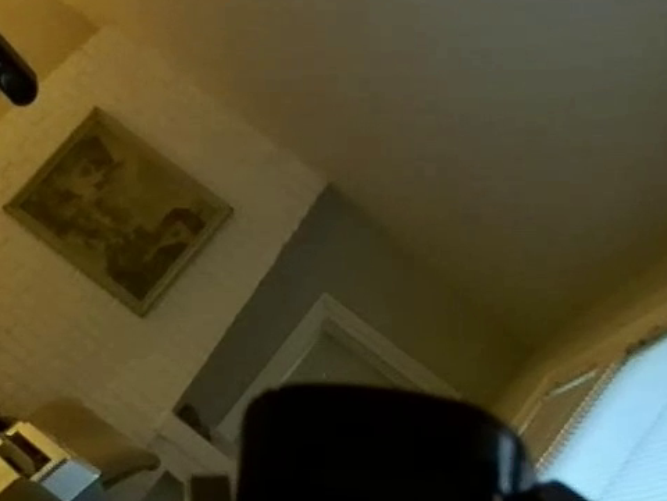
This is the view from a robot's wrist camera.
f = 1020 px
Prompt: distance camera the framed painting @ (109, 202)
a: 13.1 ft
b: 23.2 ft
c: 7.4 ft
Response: a: 13.1 ft

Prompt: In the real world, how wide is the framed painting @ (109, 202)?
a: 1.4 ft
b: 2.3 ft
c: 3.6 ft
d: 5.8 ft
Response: b: 2.3 ft

